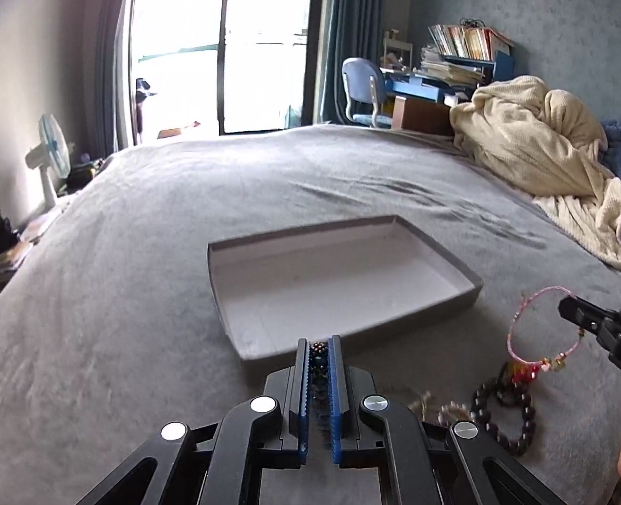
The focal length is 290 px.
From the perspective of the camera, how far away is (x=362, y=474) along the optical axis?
15.7 cm

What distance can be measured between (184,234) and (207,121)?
8.635ft

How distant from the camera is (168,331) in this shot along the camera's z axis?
26.4 cm

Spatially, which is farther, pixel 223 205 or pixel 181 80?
pixel 181 80

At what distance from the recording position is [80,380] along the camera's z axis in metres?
0.191

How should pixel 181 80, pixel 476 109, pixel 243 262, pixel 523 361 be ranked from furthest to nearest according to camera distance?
pixel 181 80
pixel 476 109
pixel 243 262
pixel 523 361

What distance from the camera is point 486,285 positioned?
0.366m

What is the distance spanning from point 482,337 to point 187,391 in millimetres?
312

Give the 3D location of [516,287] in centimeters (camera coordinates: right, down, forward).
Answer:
(31.9, 4.9, 36.8)

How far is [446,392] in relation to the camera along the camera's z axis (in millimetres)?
223

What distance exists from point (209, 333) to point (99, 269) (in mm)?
220

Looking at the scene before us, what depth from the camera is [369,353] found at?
261 mm

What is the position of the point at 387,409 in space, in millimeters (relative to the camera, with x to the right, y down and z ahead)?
(20, 40, 66)

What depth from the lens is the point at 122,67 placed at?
1646mm

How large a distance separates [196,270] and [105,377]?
0.182m

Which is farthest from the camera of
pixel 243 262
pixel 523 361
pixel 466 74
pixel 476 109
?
pixel 466 74

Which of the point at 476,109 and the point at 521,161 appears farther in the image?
the point at 476,109

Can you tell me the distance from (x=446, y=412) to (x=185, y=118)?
3.098 metres

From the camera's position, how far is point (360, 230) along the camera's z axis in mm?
437

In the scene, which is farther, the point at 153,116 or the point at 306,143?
the point at 153,116

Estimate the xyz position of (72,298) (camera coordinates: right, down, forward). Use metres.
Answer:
(-0.308, 0.051, 0.278)

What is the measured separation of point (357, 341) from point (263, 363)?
86 mm

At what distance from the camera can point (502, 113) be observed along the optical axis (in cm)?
88.2
